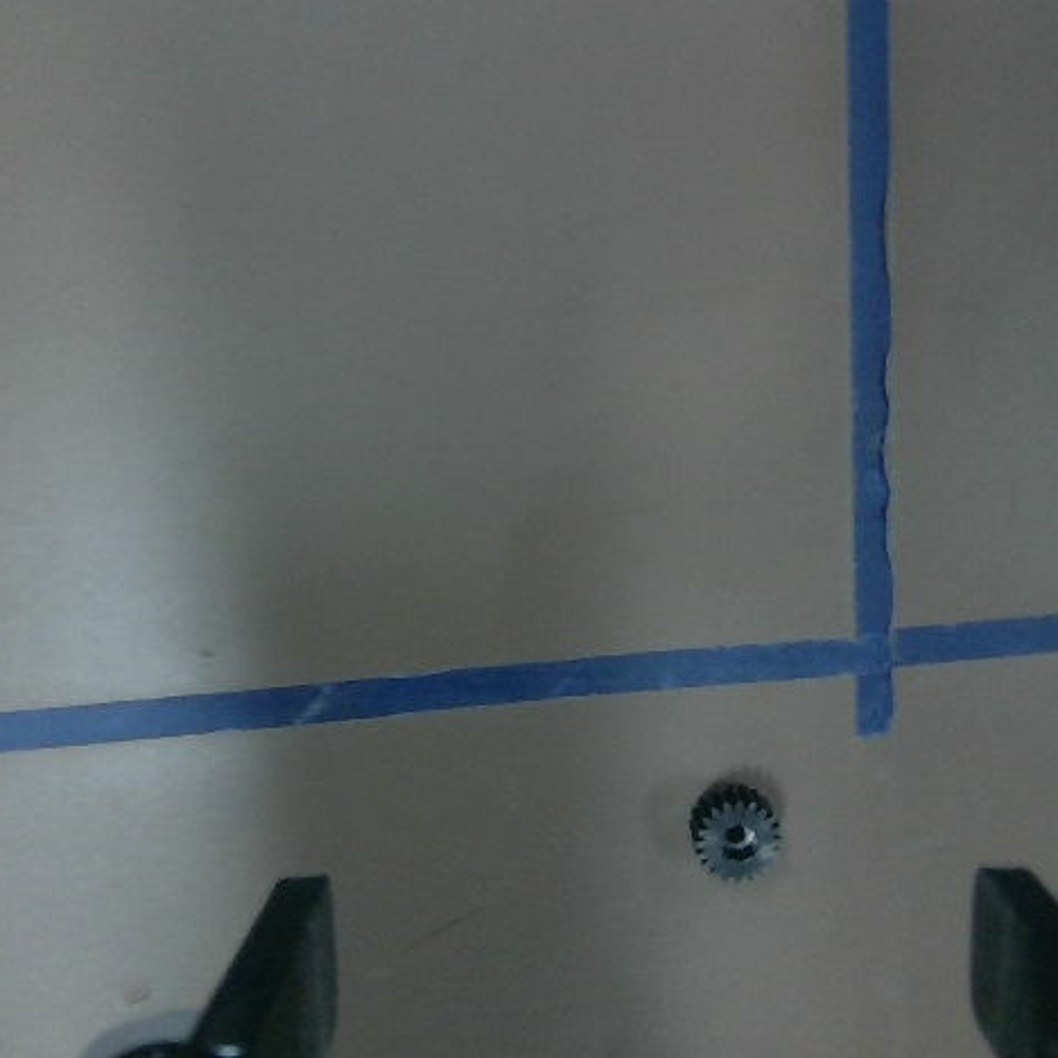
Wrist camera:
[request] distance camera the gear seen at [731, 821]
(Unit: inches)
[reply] Looking through the camera, the gear seen at [731, 821] is about 10.4 inches away.
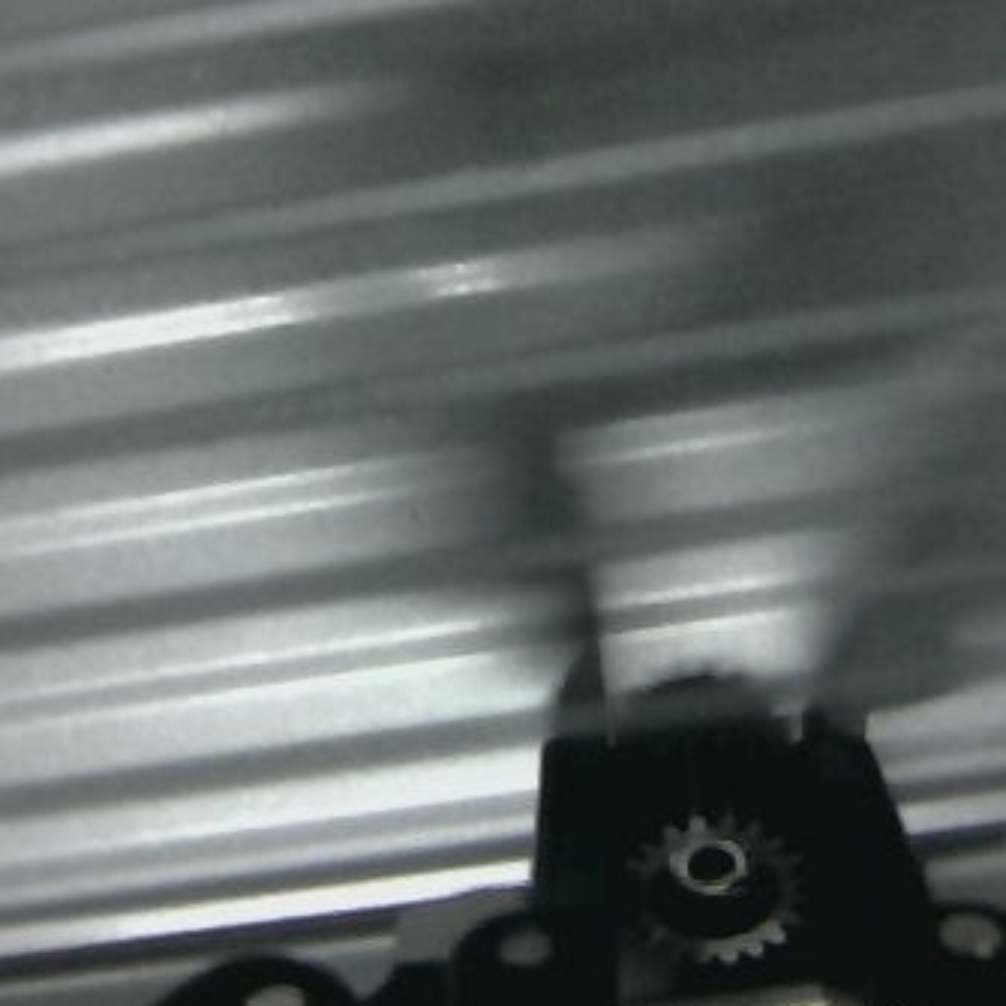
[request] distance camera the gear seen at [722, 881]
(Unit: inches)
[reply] Looking through the camera, the gear seen at [722, 881] is about 6.3 inches away.
